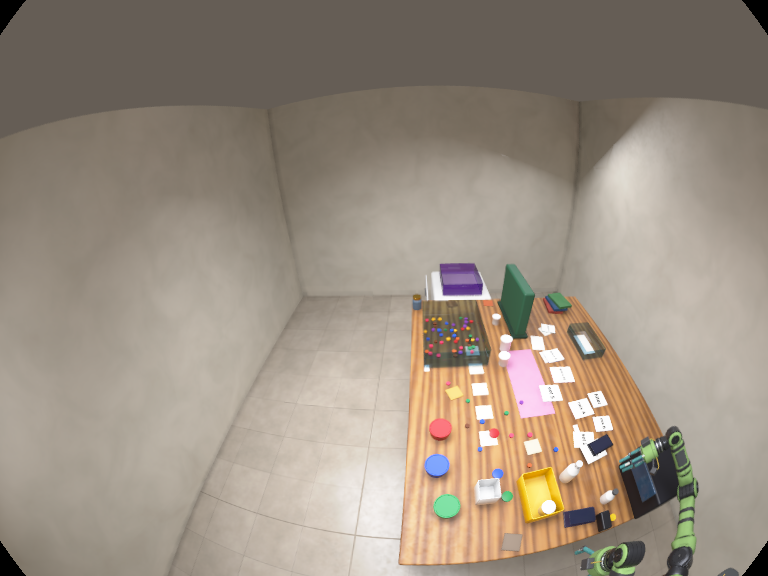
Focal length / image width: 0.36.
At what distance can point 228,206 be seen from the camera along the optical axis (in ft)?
7.107

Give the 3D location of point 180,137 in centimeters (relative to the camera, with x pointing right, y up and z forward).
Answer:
(-150.6, 111.4, 144.6)

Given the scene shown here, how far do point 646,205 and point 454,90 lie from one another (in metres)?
2.211

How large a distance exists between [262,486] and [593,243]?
12.910 feet

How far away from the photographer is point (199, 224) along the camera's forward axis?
1.805m

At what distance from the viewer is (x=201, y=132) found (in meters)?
1.659

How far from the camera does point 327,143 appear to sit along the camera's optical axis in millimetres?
2808

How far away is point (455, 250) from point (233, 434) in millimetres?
3146

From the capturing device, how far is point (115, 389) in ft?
3.184

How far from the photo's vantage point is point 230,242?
7.321 ft

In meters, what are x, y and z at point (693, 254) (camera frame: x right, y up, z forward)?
(2.192, 0.237, 1.058)

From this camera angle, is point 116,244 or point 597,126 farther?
point 597,126

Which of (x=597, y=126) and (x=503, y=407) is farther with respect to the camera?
(x=597, y=126)

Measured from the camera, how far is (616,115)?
1.615 m

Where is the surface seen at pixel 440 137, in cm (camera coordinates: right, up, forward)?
(61.5, 163.7, 266.8)

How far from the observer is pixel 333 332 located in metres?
3.153

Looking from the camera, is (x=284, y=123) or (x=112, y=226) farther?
(x=284, y=123)

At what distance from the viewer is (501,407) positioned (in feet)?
4.245

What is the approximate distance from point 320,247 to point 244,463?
2644mm

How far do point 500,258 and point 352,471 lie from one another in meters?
2.920

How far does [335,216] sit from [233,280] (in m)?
1.490

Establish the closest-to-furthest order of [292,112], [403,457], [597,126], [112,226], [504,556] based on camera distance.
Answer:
[504,556]
[112,226]
[403,457]
[597,126]
[292,112]

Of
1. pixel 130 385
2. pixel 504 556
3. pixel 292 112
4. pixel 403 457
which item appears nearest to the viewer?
pixel 504 556
